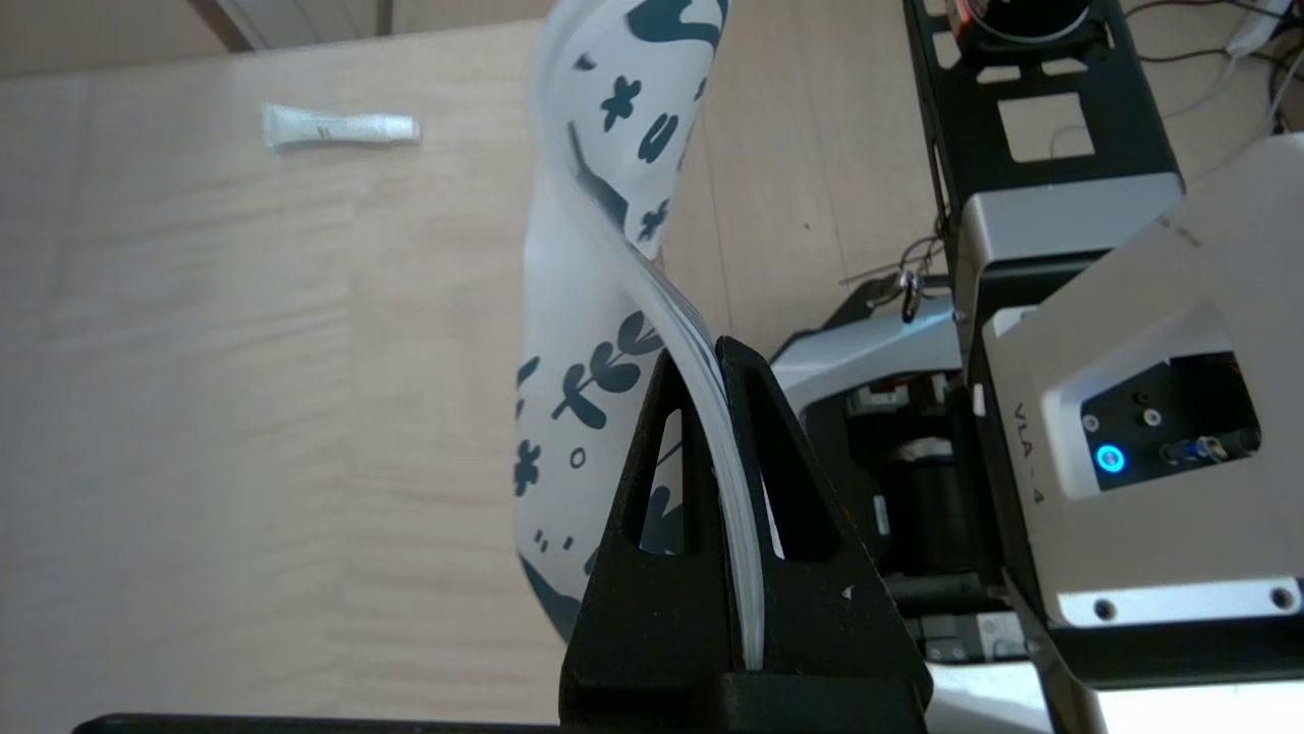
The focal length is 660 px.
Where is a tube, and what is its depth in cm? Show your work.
Location: (291, 125)
Endpoints: (263, 125), (419, 125)
Span in the image = 419 − 263 = 156 px
Physical span ≈ 7.1 cm
Distance from the camera = focal length × physical span ÷ span in the image = 660 × 7.1 ÷ 156 = 30.0 cm
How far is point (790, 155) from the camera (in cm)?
115.9
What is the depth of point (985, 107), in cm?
47.9
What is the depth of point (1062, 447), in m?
0.371
